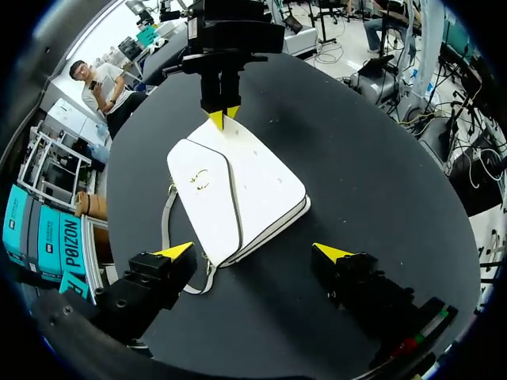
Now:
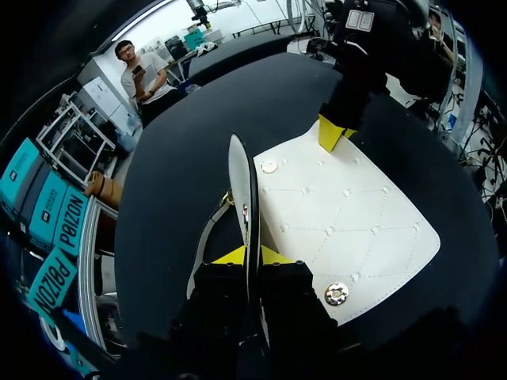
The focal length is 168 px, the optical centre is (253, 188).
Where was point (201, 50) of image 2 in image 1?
[153, 48]
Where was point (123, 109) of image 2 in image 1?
[91, 122]
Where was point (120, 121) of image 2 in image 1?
[90, 135]
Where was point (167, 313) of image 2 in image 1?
hidden
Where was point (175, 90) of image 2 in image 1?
[134, 93]
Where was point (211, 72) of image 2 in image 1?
[161, 71]
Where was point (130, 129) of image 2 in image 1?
[101, 139]
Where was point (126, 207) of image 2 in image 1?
[112, 215]
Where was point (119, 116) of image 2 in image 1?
[88, 130]
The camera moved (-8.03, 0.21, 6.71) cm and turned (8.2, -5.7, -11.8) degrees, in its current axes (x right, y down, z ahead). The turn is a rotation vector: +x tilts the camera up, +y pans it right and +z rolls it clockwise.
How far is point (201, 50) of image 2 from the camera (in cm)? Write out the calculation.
Match in image 1: (153, 48)
Lens distortion: too large to triangulate
Estimated depth ≈ 132.4 cm
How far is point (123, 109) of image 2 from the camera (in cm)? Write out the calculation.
Match in image 1: (91, 122)
Lens distortion: too large to triangulate
Estimated depth ≈ 305.7 cm
